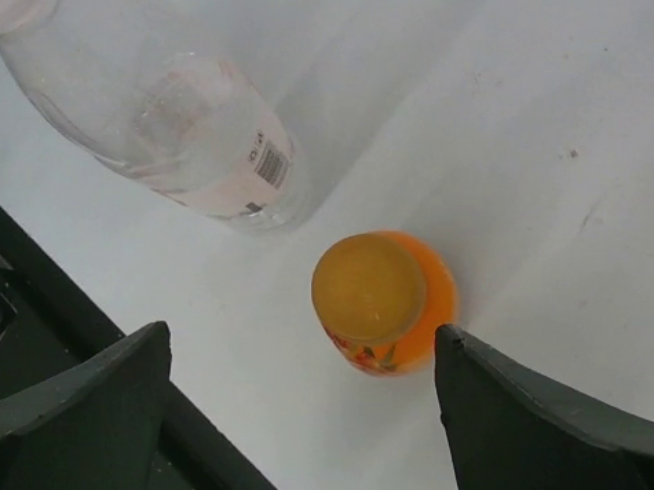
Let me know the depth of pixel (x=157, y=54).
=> 18.1 centimetres.
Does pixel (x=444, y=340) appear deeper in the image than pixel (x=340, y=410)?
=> No.
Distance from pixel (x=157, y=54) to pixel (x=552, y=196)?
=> 21.9 centimetres.
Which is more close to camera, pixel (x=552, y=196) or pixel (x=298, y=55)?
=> Pixel (x=552, y=196).
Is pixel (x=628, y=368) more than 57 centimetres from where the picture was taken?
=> No.
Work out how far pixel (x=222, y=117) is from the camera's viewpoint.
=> 20.9 centimetres.
